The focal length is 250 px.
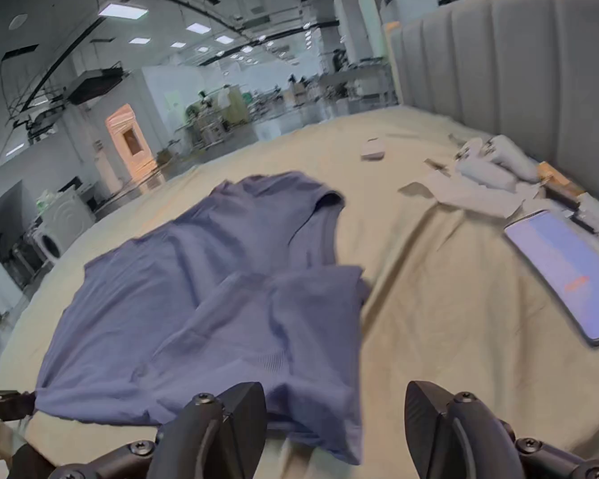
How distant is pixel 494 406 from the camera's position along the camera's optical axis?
0.105m

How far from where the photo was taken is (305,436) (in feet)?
0.435

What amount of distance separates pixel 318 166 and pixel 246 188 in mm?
159

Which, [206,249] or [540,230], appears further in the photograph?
[206,249]

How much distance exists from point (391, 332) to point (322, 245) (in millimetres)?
145

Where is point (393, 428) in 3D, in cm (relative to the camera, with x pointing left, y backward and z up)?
(-5.8, -12.4, -12.0)

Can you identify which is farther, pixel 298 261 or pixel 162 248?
pixel 162 248

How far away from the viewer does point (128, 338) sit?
0.287 m

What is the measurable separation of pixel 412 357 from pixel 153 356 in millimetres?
268

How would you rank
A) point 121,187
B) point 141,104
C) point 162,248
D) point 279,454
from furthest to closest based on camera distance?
1. point 121,187
2. point 141,104
3. point 162,248
4. point 279,454

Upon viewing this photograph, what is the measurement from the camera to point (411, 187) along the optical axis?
0.356m

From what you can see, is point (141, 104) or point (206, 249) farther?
point (141, 104)

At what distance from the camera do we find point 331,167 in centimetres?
51.4

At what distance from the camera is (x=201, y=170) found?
97.1cm

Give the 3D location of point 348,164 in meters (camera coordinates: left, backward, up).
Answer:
(-0.096, -0.504, 0.157)

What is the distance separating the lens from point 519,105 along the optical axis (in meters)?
0.316

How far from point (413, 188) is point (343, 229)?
13.7 centimetres

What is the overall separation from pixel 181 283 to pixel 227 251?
0.082 m

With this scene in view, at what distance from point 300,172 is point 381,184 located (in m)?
0.175

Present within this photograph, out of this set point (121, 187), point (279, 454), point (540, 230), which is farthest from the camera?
point (121, 187)

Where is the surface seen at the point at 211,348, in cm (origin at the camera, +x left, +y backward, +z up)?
(8.9, -22.6, -10.4)

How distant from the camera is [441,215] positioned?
28.0 cm

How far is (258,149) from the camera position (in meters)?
0.909
